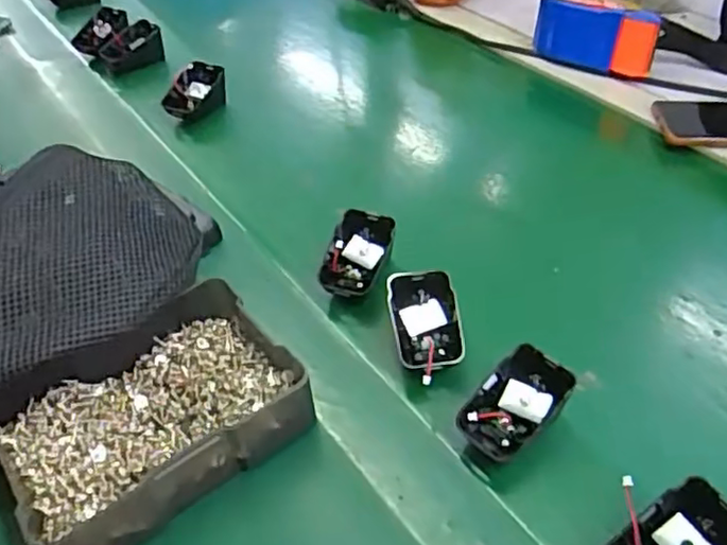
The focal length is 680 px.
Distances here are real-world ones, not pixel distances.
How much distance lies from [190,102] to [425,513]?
49.5cm

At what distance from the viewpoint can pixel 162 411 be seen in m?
0.43

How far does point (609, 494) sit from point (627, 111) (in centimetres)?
42.6

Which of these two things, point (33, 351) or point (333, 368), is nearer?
point (33, 351)

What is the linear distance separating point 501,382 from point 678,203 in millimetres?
343

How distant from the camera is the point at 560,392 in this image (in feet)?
1.30

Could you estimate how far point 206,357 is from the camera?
17.55 inches

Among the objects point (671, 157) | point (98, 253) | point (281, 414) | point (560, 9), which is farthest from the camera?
point (560, 9)

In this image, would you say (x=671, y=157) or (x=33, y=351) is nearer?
(x=33, y=351)

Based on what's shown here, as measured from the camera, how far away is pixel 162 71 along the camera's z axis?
31.86 inches

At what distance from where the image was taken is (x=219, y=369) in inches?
17.27

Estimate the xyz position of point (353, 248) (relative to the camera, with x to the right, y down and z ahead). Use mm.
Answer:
(-7, -18, 518)

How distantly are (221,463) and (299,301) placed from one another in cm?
14.8

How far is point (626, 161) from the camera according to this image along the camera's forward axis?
26.75 inches

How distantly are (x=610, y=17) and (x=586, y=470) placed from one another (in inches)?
20.38

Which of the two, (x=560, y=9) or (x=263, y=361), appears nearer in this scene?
(x=263, y=361)

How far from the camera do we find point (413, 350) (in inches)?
17.61

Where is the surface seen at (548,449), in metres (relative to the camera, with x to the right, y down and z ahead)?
(0.113, 0.108, 0.411)

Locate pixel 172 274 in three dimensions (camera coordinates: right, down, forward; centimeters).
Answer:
(-12.3, 0.1, 44.7)

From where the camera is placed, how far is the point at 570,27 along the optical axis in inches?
29.25

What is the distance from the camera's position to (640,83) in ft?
2.34

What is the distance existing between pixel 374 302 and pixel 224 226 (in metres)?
0.14

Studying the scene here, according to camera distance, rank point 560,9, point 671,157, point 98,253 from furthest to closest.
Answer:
point 560,9
point 671,157
point 98,253
